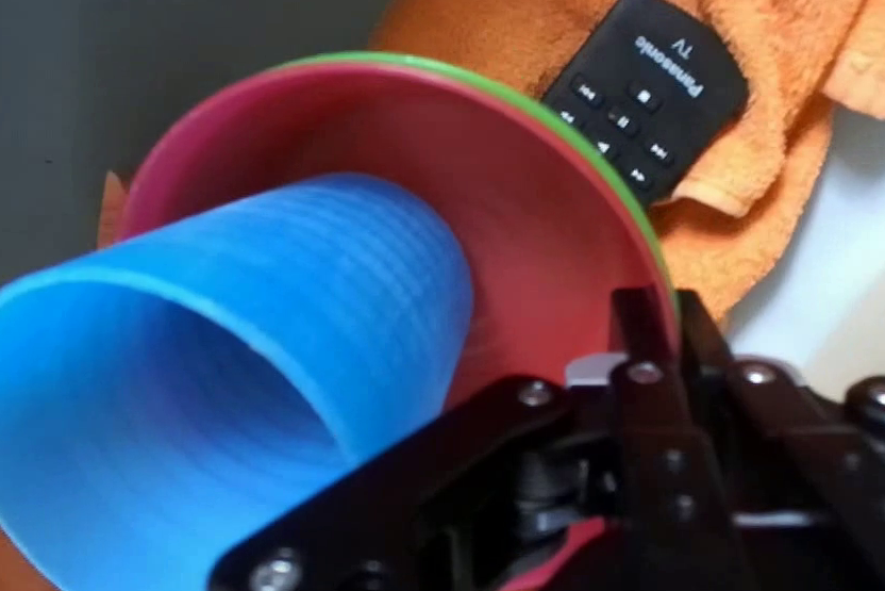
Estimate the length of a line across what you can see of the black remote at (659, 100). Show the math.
Actual size ≈ 5.0 cm
Endpoints: (588, 39), (709, 144)
Apparent size = √((709 − 588)² + (144 − 39)²) = 160 px
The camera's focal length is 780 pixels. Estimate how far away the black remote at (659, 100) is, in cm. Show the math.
Depth = focal length × actual size / apparent size = 780 × 5.0 / 160 = 24.4 cm
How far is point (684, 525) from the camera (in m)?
0.085
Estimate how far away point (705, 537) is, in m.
0.083
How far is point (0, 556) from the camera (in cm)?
37.0
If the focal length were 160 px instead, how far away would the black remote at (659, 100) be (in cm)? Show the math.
Depth = focal length × actual size / apparent size = 160 × 5.0 / 160 = 5.0 cm
